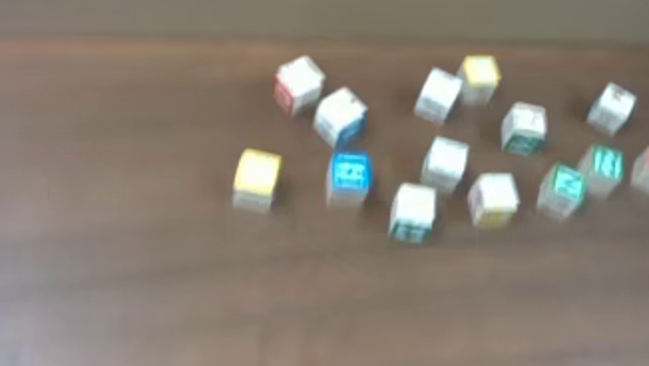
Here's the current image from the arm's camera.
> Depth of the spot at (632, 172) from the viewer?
Its depth is about 59.6 cm.
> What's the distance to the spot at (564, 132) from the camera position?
61.1 cm or so.
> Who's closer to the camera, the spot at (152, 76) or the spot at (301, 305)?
Looks like the spot at (301, 305).
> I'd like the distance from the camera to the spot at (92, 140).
54.6 cm, roughly.
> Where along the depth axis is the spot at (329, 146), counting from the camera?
Estimated at 57.0 cm.
